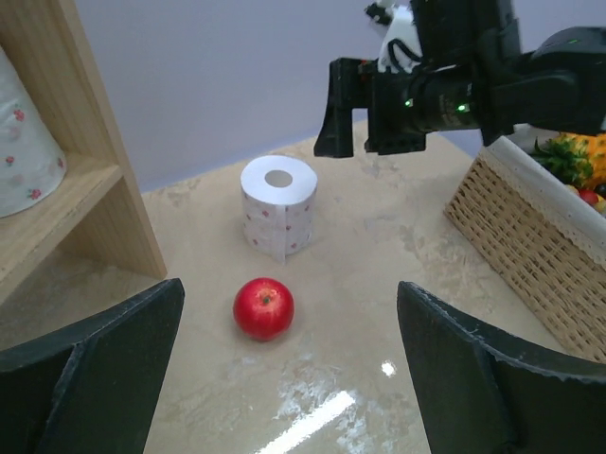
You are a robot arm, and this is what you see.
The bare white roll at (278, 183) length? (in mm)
149 millimeters
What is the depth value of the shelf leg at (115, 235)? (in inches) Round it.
19 inches
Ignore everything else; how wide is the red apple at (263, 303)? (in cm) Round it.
7 centimeters
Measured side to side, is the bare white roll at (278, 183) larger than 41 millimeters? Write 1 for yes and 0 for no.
1
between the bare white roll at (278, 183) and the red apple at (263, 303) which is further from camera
the bare white roll
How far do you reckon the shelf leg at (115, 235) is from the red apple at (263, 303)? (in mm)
214 millimeters
